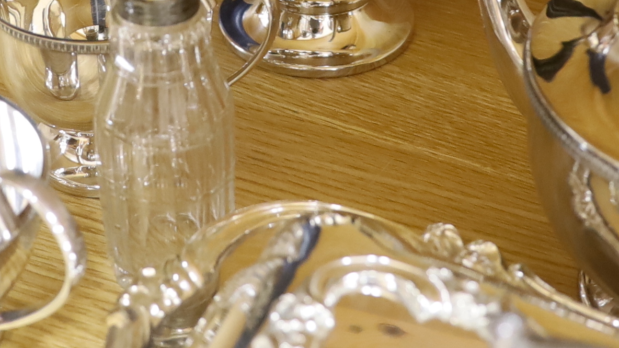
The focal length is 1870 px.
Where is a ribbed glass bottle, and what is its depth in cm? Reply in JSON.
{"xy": [163, 142], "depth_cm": 68.6}
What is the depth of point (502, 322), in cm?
62.2
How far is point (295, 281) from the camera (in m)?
0.634
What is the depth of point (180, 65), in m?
0.683
